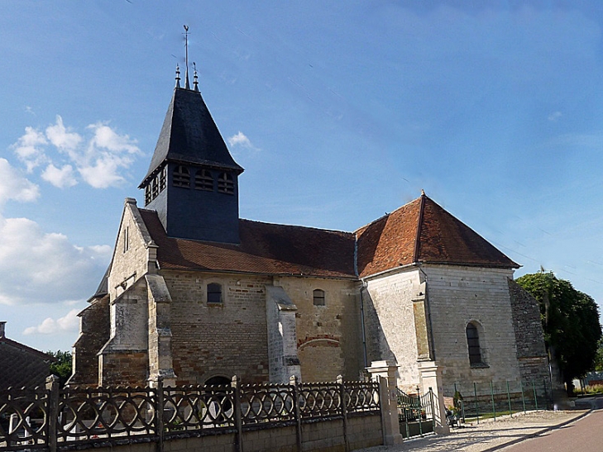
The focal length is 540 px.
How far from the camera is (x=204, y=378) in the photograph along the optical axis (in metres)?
20.2

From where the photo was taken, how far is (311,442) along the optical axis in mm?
11484

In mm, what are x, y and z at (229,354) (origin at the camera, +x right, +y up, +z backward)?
(-2833, -5047, -21060)

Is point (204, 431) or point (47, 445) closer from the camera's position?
point (47, 445)

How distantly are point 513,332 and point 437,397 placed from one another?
8.76 metres

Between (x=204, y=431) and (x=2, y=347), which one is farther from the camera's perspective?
(x=2, y=347)

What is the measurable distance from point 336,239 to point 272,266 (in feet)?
17.6

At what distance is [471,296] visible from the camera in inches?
879

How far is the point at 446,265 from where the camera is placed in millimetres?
22005

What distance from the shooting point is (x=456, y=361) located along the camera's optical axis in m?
21.0

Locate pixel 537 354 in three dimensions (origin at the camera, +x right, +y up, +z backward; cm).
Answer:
(985, -539, -2237)

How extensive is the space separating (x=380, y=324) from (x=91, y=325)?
40.5 ft

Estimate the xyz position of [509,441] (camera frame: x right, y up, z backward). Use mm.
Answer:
(4957, -5157, -12785)

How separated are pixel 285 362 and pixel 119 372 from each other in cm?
602

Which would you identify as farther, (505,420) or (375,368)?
(505,420)

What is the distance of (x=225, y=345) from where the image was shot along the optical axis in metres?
21.1

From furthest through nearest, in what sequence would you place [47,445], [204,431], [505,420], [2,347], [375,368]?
[2,347], [505,420], [375,368], [204,431], [47,445]

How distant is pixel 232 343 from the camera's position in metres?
21.3

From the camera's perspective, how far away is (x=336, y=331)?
2374cm

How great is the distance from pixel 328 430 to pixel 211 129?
56.3 feet

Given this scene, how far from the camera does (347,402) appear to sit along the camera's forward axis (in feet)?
42.4

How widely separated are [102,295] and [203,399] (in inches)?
673

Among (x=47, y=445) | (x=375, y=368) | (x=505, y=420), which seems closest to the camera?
(x=47, y=445)
